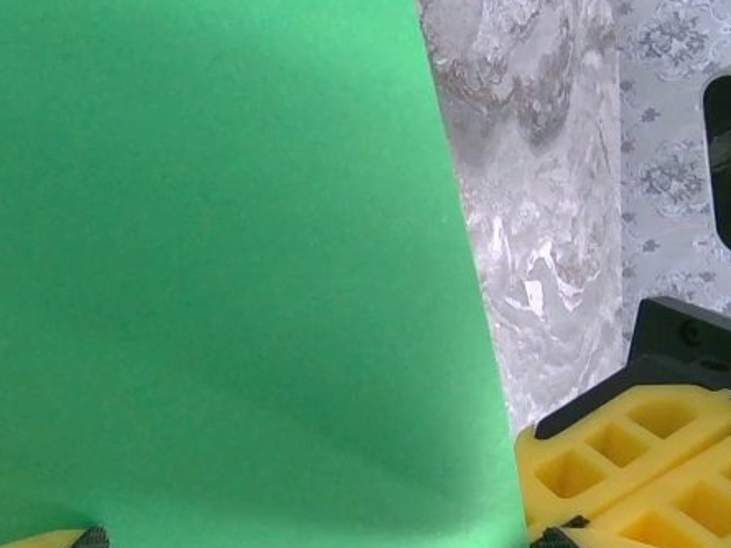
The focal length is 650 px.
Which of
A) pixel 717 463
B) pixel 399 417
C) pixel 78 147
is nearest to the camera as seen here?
pixel 78 147

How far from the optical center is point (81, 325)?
3.11 inches

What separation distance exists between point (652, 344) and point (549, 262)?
0.773ft

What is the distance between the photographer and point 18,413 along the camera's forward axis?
0.08 meters

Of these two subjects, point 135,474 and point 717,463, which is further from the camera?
point 717,463

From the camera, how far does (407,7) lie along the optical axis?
80 millimetres

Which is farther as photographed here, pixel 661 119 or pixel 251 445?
pixel 661 119

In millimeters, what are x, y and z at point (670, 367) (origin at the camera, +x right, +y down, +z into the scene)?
(66, 21, 144)

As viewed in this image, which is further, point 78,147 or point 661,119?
point 661,119

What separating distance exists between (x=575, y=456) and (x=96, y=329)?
0.10 metres

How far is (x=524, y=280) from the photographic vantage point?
1.189 feet

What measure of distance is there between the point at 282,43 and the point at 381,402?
0.165 ft

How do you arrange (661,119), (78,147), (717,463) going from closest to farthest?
1. (78,147)
2. (717,463)
3. (661,119)

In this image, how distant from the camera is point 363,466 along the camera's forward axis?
96 mm

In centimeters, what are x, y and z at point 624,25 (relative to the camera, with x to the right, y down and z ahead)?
(22.3, -21.4, 59.1)

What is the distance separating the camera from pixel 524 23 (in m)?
0.35

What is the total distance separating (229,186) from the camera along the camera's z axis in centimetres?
8.0

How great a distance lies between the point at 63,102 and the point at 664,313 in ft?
0.48

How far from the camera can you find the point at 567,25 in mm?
420

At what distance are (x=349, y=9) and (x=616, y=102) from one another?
1.670ft

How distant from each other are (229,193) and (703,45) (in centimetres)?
59.2

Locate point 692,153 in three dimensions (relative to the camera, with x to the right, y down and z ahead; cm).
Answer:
(28.0, -10.2, 58.2)

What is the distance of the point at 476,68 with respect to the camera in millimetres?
302
